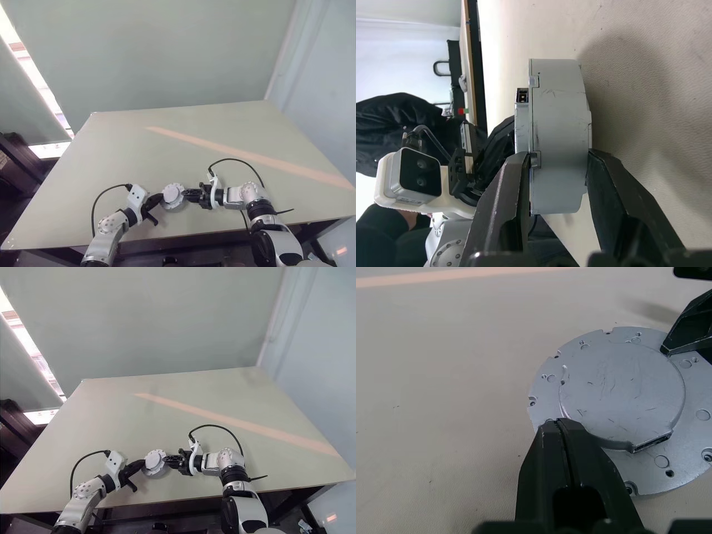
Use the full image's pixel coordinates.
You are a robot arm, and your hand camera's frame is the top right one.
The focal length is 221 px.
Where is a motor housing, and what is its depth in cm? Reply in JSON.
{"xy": [559, 139], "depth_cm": 9.5}
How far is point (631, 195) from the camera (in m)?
0.066
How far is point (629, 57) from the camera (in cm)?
11.5
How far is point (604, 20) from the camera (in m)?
0.131
